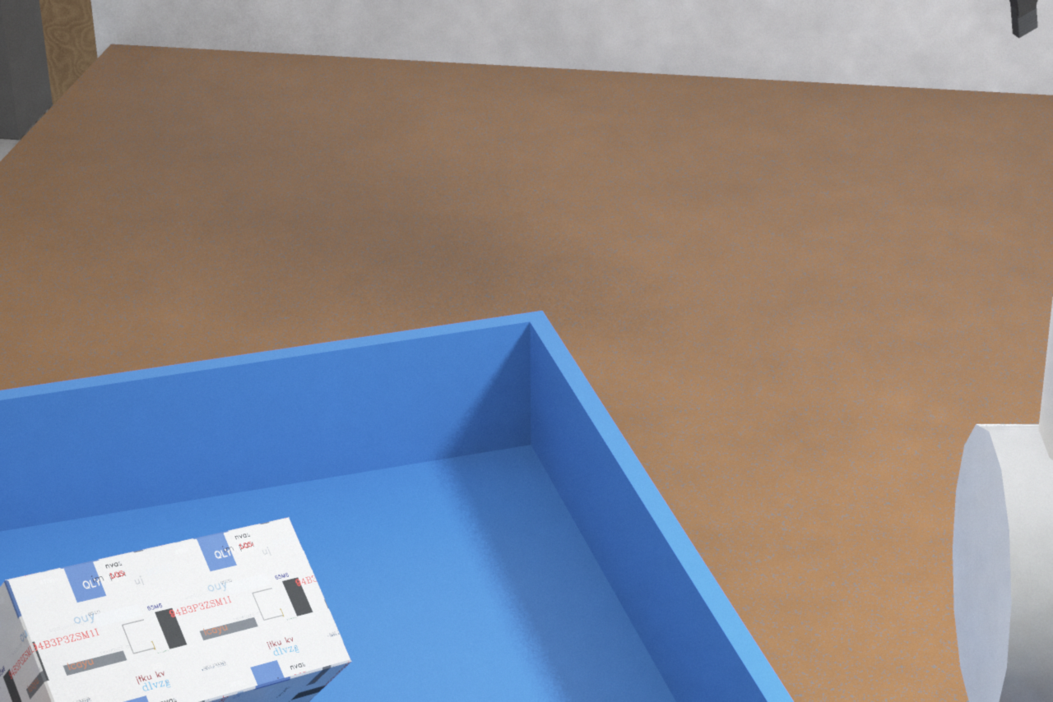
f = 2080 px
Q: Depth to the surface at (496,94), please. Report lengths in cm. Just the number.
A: 148.6
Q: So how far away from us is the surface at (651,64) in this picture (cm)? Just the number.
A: 151.7
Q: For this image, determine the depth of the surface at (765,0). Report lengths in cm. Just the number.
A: 147.9
